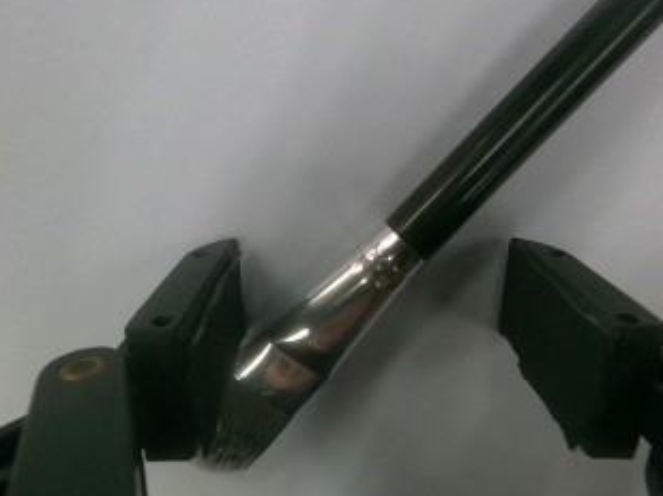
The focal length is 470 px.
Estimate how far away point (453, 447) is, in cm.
11.0
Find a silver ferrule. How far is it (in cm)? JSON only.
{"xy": [288, 359], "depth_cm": 8.5}
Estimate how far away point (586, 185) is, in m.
0.100
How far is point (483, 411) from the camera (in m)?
0.109
